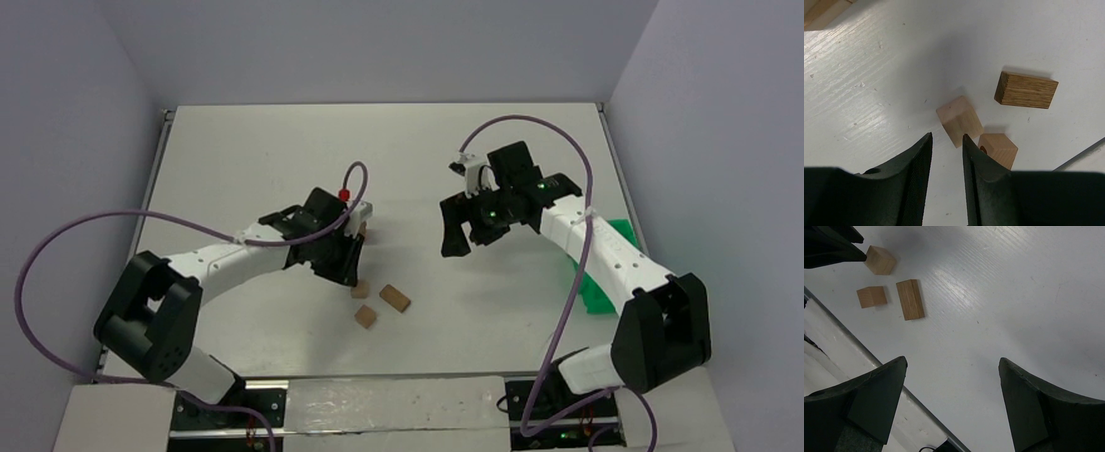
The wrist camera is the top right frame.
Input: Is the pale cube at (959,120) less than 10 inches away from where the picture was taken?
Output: yes
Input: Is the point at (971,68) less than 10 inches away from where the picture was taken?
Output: yes
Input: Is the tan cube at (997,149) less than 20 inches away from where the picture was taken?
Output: yes
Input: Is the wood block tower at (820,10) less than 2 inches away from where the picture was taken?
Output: no
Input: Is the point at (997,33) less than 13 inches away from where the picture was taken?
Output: yes
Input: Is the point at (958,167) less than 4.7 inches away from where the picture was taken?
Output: no
